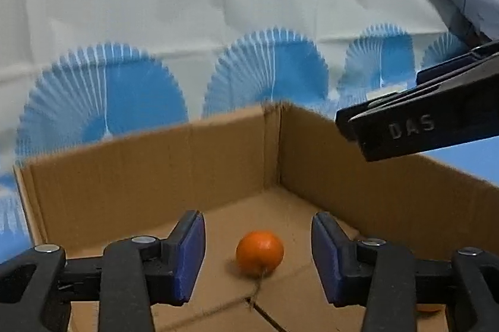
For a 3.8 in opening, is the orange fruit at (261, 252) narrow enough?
yes

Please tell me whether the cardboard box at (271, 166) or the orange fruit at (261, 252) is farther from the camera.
the cardboard box

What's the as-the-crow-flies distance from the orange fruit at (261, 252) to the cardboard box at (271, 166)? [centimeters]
about 15.7 cm

